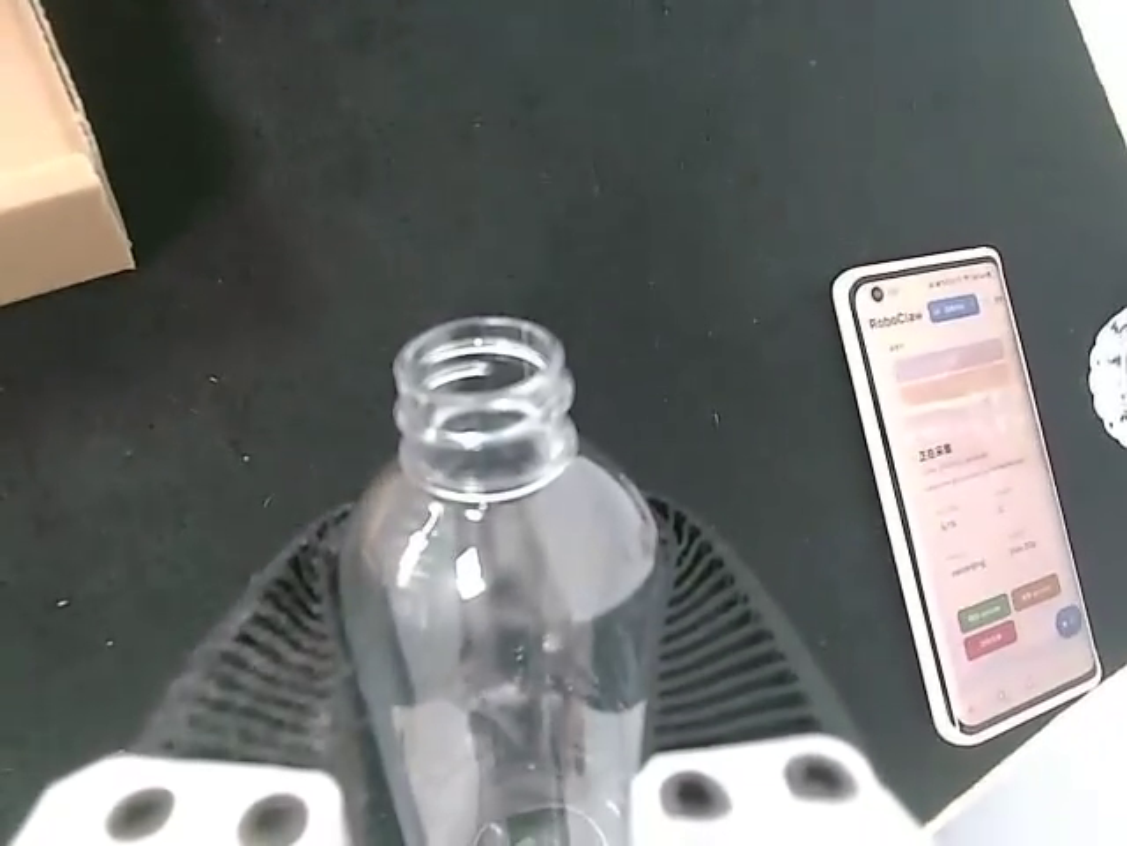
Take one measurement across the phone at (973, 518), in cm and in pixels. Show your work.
True size: about 15.8 cm
Edges: (910, 260), (1024, 722)
Apparent size = sqrt((1024 - 910)^2 + (722 - 260)^2) = 476 px
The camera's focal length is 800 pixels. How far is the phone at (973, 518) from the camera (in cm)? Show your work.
Depth = focal length * true size / apparent size = 800 * 15.8 / 476 = 26.6 cm
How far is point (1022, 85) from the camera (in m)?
0.306
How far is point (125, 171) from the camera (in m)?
0.201
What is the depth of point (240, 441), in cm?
20.2
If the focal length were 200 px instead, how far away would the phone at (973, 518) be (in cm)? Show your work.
Depth = focal length * true size / apparent size = 200 * 15.8 / 476 = 6.6 cm
